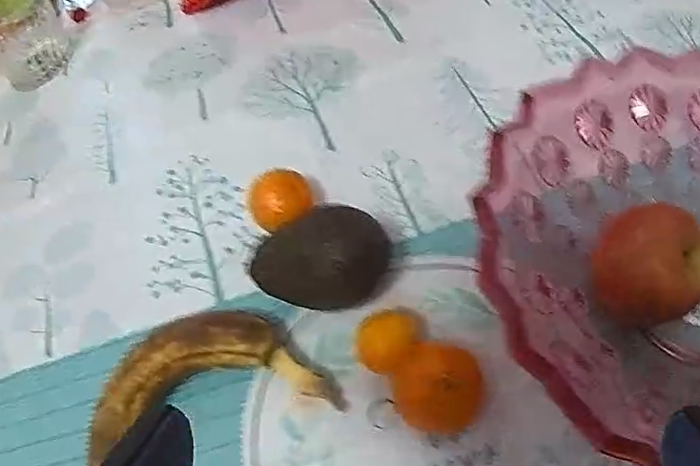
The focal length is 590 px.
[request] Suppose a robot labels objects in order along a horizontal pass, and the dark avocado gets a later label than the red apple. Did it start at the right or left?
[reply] right
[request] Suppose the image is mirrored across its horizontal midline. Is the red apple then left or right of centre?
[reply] right
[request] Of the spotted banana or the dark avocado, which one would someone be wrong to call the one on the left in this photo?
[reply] the dark avocado
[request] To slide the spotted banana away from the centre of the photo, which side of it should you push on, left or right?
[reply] right
